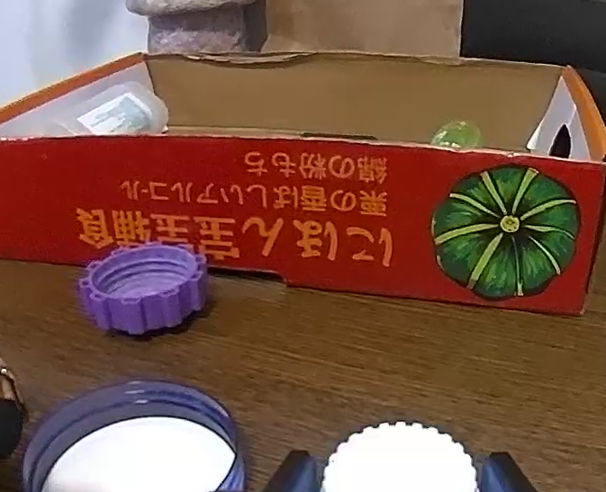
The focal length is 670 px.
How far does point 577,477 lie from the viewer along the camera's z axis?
0.186 metres

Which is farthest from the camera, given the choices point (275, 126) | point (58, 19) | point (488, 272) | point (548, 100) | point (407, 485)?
point (58, 19)

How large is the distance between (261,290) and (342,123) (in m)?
0.233

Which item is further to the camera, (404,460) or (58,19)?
(58,19)

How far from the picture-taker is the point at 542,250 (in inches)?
10.22

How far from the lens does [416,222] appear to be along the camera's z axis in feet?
0.886

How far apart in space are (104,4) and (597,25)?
0.596 meters

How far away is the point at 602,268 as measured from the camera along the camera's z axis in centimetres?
30.9

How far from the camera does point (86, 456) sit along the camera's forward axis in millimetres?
200

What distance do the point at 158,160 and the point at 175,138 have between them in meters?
0.014

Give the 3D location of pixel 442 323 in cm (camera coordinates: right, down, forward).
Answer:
(5.7, 3.2, 27.0)

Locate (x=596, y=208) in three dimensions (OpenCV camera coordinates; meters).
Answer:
(0.114, -0.016, 0.245)

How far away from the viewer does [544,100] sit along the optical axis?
0.446 metres

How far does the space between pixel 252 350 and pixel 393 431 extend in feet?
0.394

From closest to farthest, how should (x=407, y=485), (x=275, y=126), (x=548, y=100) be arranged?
1. (x=407, y=485)
2. (x=548, y=100)
3. (x=275, y=126)

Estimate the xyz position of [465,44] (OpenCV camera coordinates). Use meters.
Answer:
(0.124, -0.161, 0.501)

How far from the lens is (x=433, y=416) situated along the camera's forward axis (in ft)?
0.713

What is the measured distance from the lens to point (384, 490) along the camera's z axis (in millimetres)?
133

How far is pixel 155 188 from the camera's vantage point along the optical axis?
0.297 metres

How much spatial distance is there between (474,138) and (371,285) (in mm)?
176

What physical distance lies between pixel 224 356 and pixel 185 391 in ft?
0.142

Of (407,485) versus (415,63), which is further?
(415,63)

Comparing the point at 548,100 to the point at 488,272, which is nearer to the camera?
the point at 488,272
